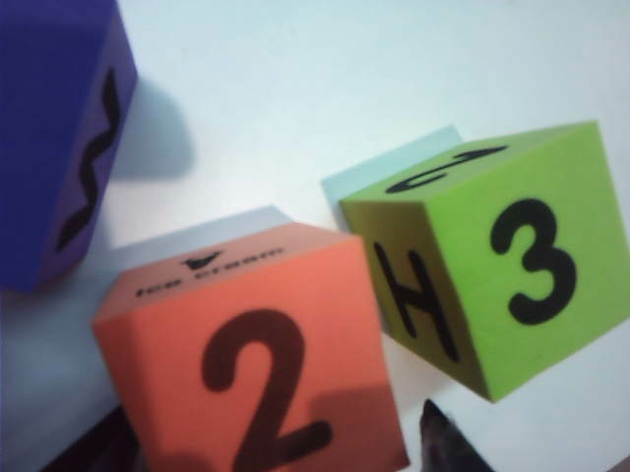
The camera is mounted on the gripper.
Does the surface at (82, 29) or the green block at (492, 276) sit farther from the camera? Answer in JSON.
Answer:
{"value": "green block at (492, 276)"}
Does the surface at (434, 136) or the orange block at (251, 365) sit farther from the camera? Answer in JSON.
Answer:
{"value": "surface at (434, 136)"}
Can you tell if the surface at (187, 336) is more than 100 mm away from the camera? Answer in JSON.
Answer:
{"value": false}
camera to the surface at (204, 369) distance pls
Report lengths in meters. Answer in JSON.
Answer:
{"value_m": 0.08}
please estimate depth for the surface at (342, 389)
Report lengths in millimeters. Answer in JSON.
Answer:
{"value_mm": 87}
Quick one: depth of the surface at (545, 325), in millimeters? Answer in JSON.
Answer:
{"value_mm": 103}
